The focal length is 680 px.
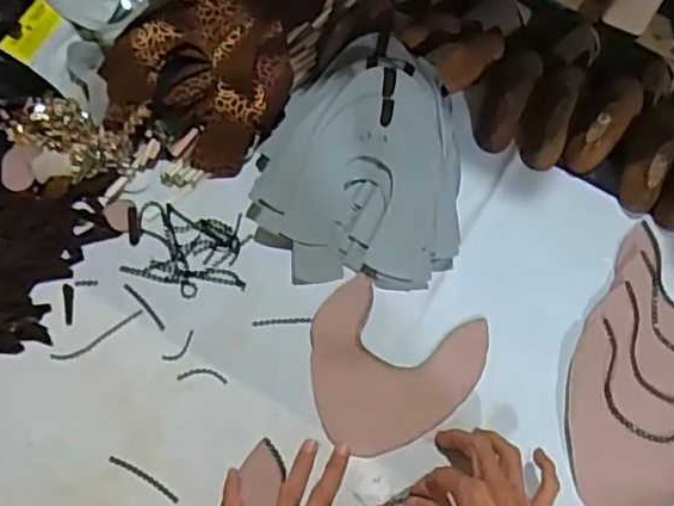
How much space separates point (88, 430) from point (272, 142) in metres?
0.330

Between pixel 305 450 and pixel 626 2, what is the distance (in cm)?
51.6

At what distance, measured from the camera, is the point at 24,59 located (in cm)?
67.8

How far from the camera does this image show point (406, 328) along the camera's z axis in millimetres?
650

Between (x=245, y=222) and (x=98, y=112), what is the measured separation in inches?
7.35

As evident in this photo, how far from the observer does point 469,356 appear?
64.6 centimetres

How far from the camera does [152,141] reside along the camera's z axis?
2.331ft

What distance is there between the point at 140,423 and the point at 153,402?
20 mm

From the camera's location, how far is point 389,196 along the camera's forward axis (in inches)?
26.28

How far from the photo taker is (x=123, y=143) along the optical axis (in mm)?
704

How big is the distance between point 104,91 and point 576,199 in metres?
0.504

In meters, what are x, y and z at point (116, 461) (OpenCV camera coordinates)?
(-0.192, 0.182, 0.597)

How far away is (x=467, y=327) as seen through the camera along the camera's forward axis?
656 millimetres

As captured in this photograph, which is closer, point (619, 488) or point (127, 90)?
point (619, 488)

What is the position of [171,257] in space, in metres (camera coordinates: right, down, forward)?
(-0.165, 0.004, 0.681)

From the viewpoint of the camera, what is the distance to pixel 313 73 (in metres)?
0.736

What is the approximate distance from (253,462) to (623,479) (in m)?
0.333

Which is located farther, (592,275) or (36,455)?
(592,275)

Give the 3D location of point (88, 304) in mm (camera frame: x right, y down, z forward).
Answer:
(-239, 50, 661)

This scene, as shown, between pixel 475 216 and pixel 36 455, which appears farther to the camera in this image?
pixel 475 216

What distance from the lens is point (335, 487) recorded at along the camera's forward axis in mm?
580
